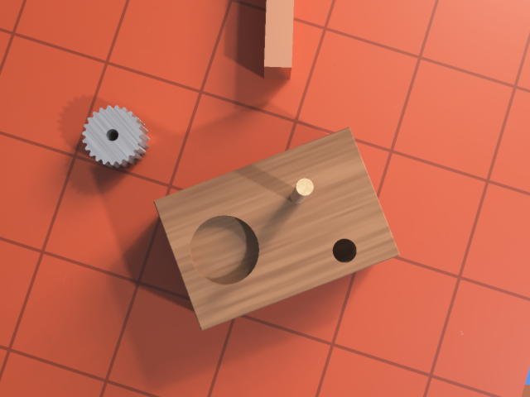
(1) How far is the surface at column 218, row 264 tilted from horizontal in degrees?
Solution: 0
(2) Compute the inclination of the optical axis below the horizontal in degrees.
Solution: 86
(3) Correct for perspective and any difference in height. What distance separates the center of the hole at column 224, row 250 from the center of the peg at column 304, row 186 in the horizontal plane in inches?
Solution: 1.8
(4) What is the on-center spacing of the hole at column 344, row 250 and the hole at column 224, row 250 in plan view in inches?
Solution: 2.4
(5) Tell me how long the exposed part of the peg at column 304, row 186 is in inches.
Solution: 2.2
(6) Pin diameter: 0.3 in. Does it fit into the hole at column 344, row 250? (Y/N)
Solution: Y
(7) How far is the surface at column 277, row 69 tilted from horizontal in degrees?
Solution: 88
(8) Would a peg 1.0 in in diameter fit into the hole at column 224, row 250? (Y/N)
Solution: Y
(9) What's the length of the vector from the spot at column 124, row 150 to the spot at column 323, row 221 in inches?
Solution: 4.5
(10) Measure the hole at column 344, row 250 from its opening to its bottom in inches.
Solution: 0.5
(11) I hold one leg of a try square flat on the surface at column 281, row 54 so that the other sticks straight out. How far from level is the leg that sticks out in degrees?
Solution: 90
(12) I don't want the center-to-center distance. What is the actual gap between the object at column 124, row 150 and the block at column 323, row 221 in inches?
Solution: 1.2
